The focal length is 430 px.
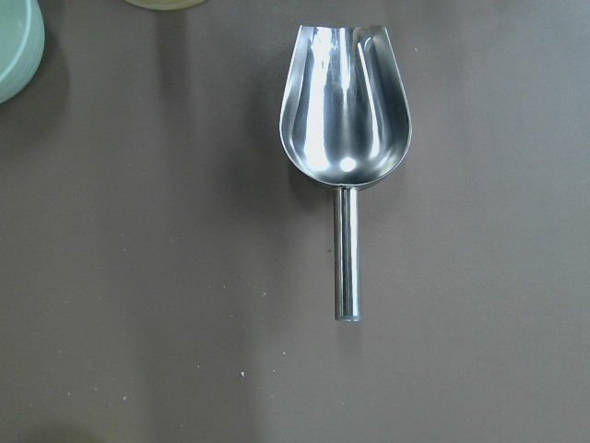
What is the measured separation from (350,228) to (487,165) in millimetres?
139

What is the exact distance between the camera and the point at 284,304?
348 millimetres

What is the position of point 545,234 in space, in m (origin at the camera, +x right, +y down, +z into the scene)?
(0.205, 0.012, 0.350)

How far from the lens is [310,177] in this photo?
30.6 cm

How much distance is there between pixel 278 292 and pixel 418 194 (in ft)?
0.460

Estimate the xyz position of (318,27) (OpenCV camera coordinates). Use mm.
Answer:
(18, -157, 346)

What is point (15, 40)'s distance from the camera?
1.155ft

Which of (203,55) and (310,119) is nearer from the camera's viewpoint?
(310,119)

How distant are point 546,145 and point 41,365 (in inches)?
17.86

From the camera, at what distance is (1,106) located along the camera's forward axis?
0.360 metres

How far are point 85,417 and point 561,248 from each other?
0.412m

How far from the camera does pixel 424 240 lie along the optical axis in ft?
1.148

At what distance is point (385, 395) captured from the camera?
1.124 ft

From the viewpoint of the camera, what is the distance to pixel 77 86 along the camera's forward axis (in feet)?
1.184

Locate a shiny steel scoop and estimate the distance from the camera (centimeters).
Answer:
[343, 102], 33.6 centimeters

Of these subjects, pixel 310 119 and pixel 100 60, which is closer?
pixel 310 119

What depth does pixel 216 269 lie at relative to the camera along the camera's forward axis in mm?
351
